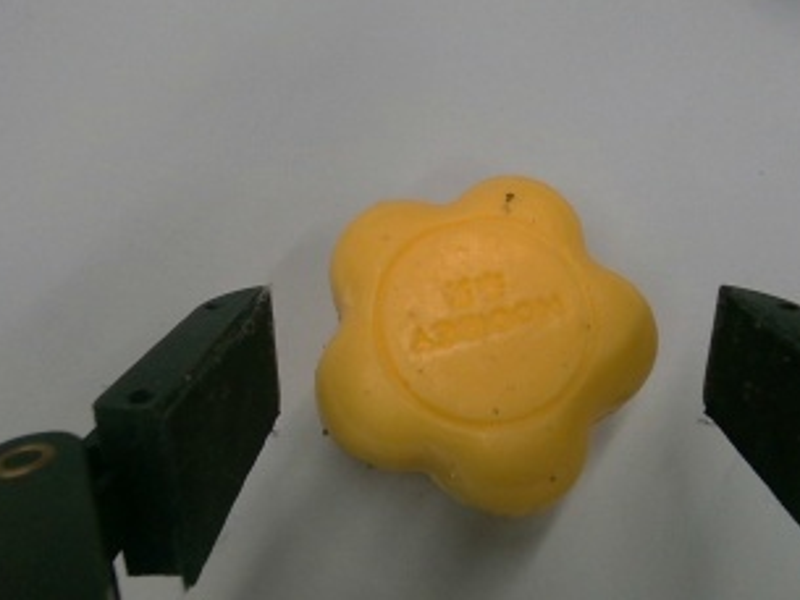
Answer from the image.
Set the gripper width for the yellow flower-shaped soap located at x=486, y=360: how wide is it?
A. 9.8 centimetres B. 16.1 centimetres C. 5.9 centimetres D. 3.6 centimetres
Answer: C
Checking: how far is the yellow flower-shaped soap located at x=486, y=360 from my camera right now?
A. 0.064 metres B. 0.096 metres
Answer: B
